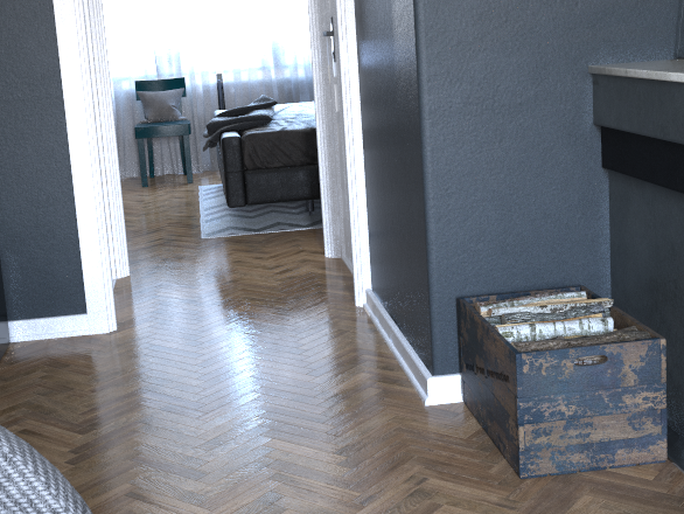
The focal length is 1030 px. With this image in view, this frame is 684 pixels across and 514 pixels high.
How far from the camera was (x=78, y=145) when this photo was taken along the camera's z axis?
392cm

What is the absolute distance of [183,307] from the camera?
440 centimetres

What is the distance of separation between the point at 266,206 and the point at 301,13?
7.65ft

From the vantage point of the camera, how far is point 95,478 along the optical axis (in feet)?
9.07

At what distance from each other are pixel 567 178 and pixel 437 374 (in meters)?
0.70

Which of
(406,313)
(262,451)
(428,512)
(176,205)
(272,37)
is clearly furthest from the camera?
(272,37)

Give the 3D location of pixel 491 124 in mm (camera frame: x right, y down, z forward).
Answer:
(436, -386, 3010)

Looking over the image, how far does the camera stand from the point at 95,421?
10.4 ft

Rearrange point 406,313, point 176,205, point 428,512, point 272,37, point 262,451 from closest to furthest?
point 428,512, point 262,451, point 406,313, point 176,205, point 272,37

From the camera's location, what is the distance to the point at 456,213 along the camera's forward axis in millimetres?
3051

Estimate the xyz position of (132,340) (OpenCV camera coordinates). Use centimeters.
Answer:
(-80, 32, 397)

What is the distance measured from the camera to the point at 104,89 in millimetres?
4817

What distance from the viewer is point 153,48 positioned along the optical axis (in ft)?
27.2

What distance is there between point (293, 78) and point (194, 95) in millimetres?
827

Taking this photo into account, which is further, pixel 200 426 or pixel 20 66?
pixel 20 66

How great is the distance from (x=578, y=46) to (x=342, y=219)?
2.20m

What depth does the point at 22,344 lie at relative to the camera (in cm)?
402

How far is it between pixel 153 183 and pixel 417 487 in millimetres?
5840

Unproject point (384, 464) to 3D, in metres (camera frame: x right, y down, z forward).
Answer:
(0.11, 0.54, 2.74)

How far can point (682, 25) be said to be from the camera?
2.97 m

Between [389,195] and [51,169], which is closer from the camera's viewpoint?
[389,195]

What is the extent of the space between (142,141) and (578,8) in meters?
5.37

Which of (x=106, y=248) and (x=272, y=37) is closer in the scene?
(x=106, y=248)
